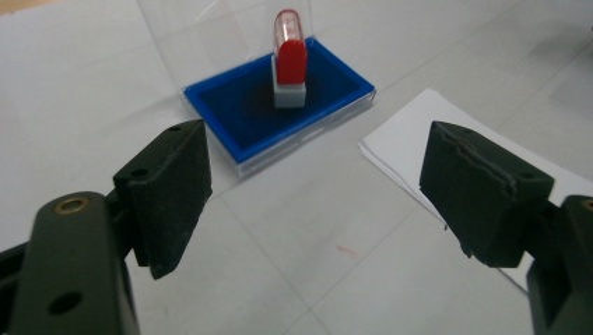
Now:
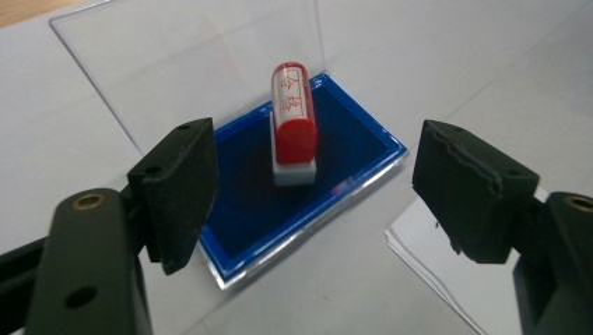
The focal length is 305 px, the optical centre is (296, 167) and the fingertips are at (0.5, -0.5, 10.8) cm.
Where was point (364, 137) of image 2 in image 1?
[342, 80]
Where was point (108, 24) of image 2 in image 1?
out of view
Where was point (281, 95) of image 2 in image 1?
[281, 30]
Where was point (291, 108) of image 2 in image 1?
[288, 35]
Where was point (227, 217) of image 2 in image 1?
[239, 125]
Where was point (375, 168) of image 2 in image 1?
[350, 98]
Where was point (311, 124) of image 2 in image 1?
[303, 48]
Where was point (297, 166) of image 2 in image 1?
[292, 87]
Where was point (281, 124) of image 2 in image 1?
[281, 46]
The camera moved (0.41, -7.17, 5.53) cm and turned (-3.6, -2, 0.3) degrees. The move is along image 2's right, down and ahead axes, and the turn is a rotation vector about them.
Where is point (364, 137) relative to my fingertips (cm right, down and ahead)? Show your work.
In image 1: (342, 80)
Lens distortion: small
With the camera's turn undone = (342, 80) rotated by (3.6, 2, -0.3) degrees = (353, 58)
Parallax in y = 58 - 137 = -79 px
Pixels from centre = 58 - 167 = -109 px
Depth = (focal length * move down - pixels from centre * move ahead) / parallax = (305 * (-7.17) - (-109) * 5.53) / (-79) = (-2186.85 - (-602.77)) / (-79) = -1584.08 / (-79) = 20.1 cm
Right of the camera = (x - centre x) * depth / focal length = (364 - 296) * 20.1 / 305 = 4.5 cm
Down from the camera = (y - centre y) * depth / focal length = (137 - 167) * 20.1 / 305 = -2.0 cm
Offset = (right, down, depth) - fingertips = (4.5, -2.0, 20.1) - (0.5, -0.5, 10.8) = (4.0, -1.5, 9.3) cm
Between the fingers? no
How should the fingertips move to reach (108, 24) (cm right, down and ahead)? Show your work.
In image 1: out of view, so can't triangulate
Estimated depth: about 13.9 cm
Right of the camera: about -8.7 cm
Down from the camera: about -6.6 cm
Offset = (right, down, depth) - fingertips = (-8.7, -6.6, 13.9) - (0.5, -0.5, 10.8) = (-9.2, -6.1, 3.1) cm
Between the fingers? no
